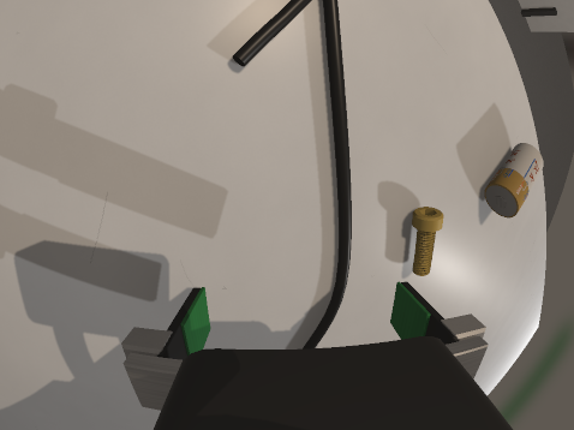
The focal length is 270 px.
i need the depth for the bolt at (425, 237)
The distance between the lens and the bolt at (425, 237) is 14.1 cm.
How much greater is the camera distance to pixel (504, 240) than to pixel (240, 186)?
Behind pixel (240, 186), at a greater camera distance, sits pixel (504, 240), by 11.7 cm.
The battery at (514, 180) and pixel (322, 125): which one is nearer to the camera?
Between the battery at (514, 180) and pixel (322, 125), the one closer to the camera is pixel (322, 125).
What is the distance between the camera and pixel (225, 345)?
Pixel (225, 345) appears at a camera distance of 13.0 cm.
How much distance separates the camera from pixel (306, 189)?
The distance from the camera to pixel (306, 189) is 11.8 cm.
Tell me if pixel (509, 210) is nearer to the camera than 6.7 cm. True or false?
False.
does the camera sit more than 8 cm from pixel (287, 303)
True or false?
True.
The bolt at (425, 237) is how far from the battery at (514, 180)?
In the real scene, the battery at (514, 180) and the bolt at (425, 237) are separated by 9.7 cm, point to point.
